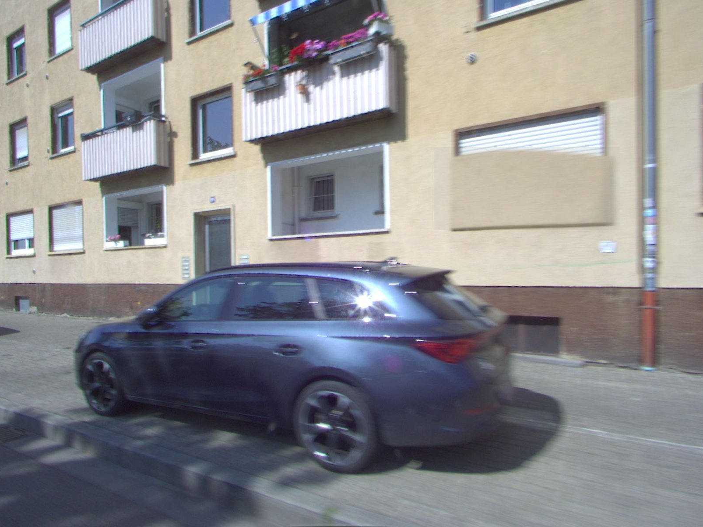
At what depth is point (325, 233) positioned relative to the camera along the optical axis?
769cm

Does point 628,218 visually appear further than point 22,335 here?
No

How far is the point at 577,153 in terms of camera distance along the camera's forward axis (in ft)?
19.1

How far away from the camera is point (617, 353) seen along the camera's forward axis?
553 cm

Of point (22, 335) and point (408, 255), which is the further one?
point (22, 335)

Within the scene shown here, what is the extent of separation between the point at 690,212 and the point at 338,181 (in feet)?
18.9

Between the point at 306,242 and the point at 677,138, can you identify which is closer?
the point at 677,138

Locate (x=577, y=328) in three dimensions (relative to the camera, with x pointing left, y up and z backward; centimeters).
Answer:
(-294, -82, -572)

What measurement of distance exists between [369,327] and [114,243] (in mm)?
10214

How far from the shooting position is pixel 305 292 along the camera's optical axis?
3419 mm

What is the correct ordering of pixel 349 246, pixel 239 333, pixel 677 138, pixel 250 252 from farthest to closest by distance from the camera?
pixel 250 252, pixel 349 246, pixel 677 138, pixel 239 333

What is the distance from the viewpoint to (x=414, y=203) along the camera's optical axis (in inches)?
271

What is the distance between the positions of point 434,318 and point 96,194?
11.6 metres

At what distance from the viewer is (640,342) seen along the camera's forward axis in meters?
5.39

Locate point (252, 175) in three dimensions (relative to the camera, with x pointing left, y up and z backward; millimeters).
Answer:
(1998, 1703, -8617)

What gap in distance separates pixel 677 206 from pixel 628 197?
1.64 feet

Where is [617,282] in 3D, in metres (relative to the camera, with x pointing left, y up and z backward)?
(-3.32, -0.23, -5.53)

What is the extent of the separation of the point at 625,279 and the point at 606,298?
0.31 meters

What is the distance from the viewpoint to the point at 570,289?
5.80m

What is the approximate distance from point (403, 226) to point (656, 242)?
3.31 metres

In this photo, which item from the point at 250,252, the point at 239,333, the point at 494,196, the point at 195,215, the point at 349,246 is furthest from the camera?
the point at 494,196

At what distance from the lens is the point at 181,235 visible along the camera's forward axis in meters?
9.71

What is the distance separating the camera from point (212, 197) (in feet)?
30.1
